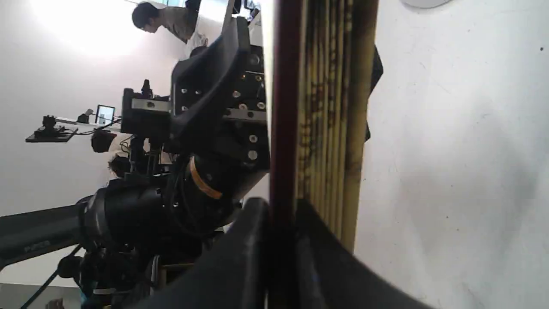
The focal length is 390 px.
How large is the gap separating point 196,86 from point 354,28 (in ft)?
0.463

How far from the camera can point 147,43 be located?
3.758 meters

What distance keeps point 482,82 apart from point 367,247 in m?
0.172

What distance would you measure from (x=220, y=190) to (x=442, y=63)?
19.5 cm

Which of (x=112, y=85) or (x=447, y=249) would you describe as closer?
(x=447, y=249)

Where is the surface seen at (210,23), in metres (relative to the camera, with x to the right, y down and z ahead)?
(-0.330, -0.537, 1.917)

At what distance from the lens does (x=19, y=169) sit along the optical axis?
3.348 m

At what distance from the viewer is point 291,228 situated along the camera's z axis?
0.099 meters

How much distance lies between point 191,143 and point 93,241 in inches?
8.16

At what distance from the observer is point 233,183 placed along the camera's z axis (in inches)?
10.56

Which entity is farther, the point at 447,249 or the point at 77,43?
the point at 77,43

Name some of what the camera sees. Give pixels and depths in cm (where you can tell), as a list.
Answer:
- outer maroon rib [283, 129]: 9.4 cm
- person [171, 21]

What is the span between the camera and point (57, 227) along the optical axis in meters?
0.362

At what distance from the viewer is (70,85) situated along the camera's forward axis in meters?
3.547

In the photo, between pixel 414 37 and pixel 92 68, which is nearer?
pixel 414 37

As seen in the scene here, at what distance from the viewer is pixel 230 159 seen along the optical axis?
244 millimetres

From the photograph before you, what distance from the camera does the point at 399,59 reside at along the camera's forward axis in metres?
0.361

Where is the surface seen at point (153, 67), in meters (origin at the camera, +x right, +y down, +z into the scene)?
(-1.189, -0.631, 3.745)
